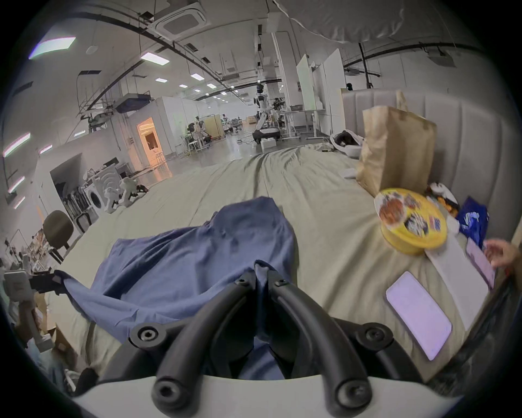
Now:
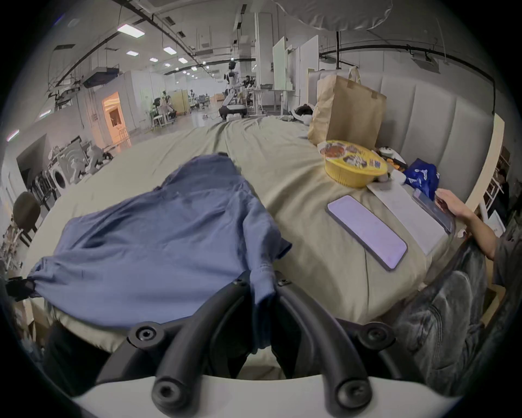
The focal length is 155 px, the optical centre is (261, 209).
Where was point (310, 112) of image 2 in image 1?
[351, 141]
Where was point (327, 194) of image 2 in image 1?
[386, 273]
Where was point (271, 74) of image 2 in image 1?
[299, 94]
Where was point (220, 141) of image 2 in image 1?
[260, 184]
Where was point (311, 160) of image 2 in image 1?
[365, 216]
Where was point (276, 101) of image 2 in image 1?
[308, 121]
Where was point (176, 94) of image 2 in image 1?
[209, 119]
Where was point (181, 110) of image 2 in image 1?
[216, 135]
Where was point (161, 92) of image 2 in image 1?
[194, 117]
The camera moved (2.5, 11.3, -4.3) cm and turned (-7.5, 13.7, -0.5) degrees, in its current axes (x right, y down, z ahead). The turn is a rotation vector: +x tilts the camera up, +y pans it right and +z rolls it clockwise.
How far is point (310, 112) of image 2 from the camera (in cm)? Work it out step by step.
In image 1: (351, 141)
Lens distortion: too large to triangulate
Depth by eye ≈ 75.2 cm
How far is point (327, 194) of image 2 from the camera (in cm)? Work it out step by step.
In image 1: (386, 273)
Lens distortion: too large to triangulate
Depth by eye ≈ 29.8 cm
